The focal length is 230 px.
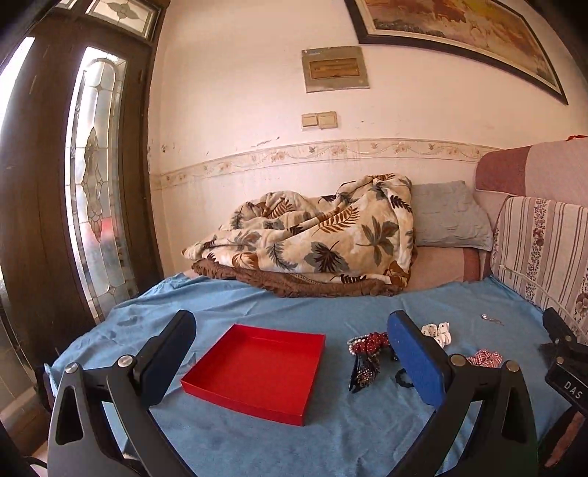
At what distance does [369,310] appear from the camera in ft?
2.06

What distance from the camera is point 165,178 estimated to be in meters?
1.22

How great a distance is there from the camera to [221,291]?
0.79 m

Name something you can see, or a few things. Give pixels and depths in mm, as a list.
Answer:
- blue sheet [331,433]: 254 mm
- leaf-print blanket [320,239]: 745 mm
- dark jewelled clip [364,374]: 348 mm
- empty red tray [257,367]: 425 mm

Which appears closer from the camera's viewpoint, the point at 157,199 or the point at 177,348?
the point at 177,348

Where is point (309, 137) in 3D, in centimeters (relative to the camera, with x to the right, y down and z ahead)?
(8.3, -52.4, 99.8)

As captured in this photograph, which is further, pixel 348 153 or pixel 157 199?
pixel 157 199

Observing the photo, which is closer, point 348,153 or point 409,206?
point 409,206

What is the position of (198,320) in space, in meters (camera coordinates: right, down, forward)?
(-0.281, 0.223, 0.611)

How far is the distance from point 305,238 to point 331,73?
868 millimetres

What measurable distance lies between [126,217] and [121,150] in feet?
1.27

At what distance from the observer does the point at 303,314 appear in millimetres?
644

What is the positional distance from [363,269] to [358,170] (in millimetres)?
507

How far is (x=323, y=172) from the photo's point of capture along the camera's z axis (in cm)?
101.7

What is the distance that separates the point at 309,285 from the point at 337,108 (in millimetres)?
838

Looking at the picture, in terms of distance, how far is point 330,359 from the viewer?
0.44 meters

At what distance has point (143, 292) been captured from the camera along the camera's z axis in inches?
43.73

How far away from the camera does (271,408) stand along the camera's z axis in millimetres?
316
